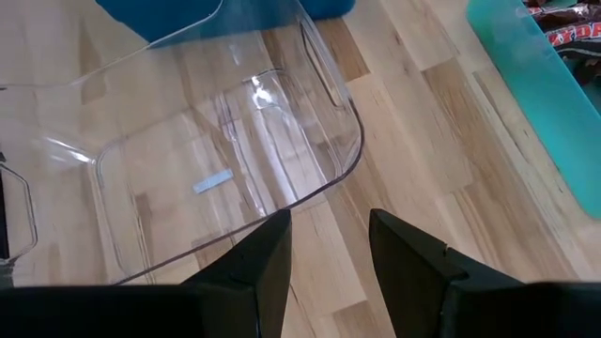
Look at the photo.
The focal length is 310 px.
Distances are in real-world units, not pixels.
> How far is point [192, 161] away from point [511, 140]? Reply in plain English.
Point [192, 161] and point [511, 140] are 30.0 cm apart.
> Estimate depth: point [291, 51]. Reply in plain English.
From the lens, point [291, 51] is about 32.1 cm away.
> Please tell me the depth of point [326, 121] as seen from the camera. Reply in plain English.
The depth of point [326, 121] is 29.7 cm.
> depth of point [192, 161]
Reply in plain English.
Point [192, 161] lies at roughly 30.3 cm from the camera.
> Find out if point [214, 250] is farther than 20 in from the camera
No.
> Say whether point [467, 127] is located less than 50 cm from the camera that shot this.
Yes.
